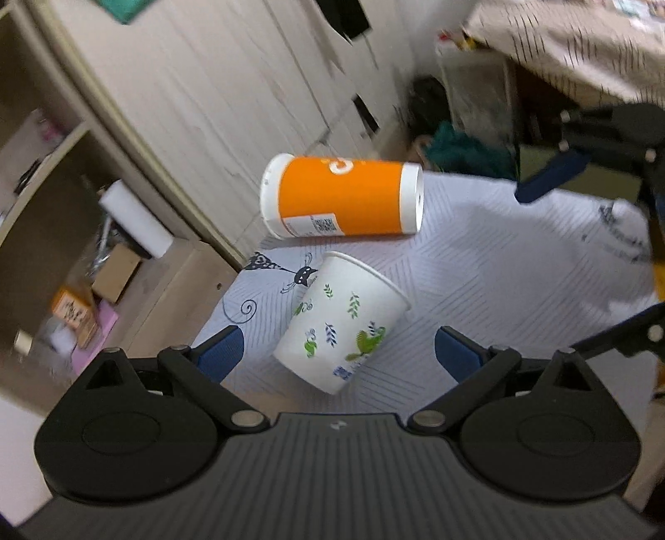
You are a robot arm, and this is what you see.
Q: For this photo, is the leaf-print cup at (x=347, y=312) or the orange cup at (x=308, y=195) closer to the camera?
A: leaf-print cup
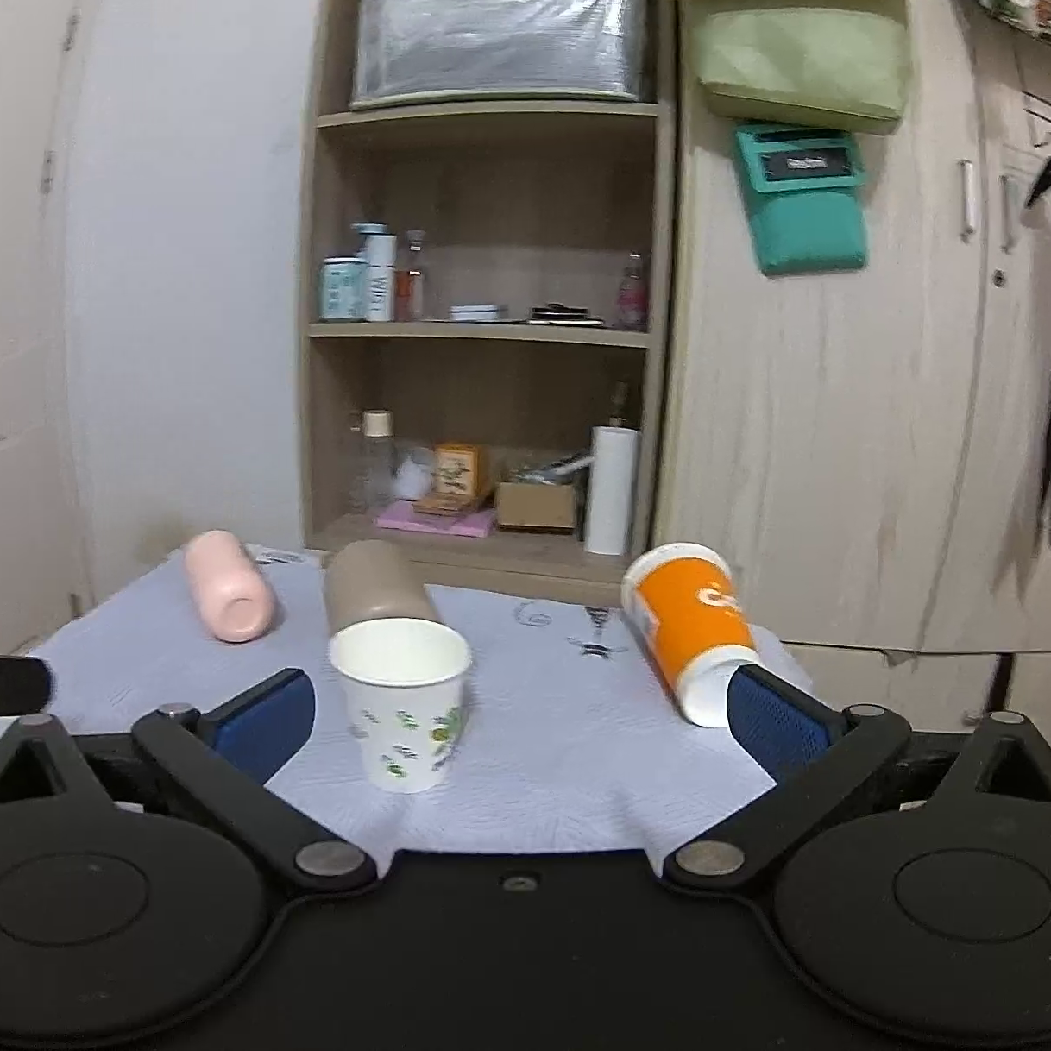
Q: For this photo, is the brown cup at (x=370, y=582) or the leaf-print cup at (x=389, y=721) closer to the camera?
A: leaf-print cup
